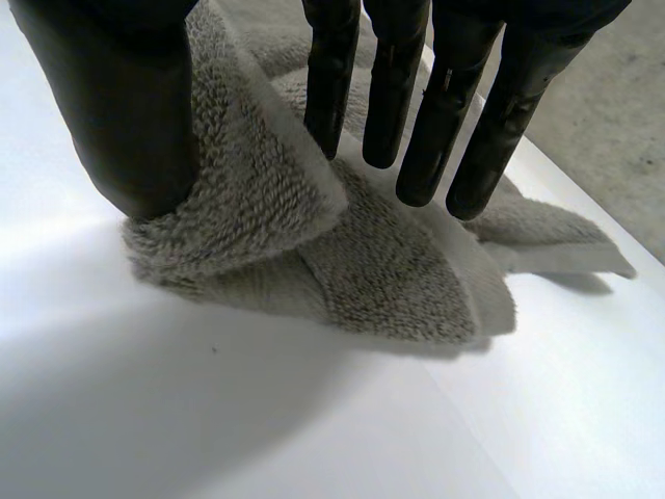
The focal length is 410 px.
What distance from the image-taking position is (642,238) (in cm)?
54.8

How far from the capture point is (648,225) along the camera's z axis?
542 millimetres

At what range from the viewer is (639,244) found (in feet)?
1.794

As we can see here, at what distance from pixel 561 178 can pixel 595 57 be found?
0.166 meters

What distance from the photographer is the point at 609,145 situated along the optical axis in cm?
55.7

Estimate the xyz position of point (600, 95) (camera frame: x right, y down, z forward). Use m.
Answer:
(0.371, -0.206, 0.554)

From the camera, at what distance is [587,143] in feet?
1.882

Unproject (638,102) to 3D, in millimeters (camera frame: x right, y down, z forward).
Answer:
(404, -187, 528)

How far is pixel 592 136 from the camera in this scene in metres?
0.568

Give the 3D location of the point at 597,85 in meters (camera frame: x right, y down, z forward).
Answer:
(0.368, -0.219, 0.554)

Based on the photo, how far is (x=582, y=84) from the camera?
56.6 cm

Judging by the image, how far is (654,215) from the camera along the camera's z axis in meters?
0.537

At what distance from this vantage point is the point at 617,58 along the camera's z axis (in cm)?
53.6
